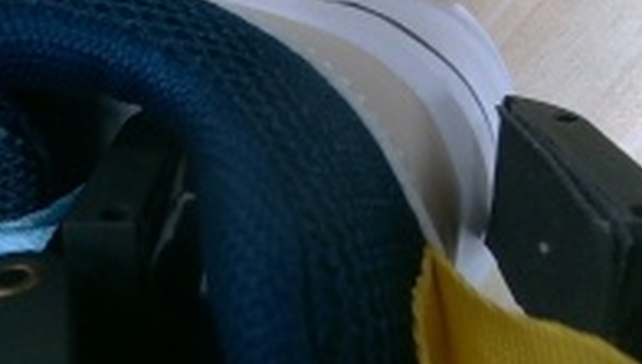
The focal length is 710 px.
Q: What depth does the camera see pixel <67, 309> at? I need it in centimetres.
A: ~6.6 cm.
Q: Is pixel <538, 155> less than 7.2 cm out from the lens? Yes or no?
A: No.
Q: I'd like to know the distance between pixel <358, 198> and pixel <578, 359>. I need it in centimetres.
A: ~2.4 cm.
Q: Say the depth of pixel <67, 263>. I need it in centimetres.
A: ~7.2 cm.
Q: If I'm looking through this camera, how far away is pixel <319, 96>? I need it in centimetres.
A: ~7.4 cm.
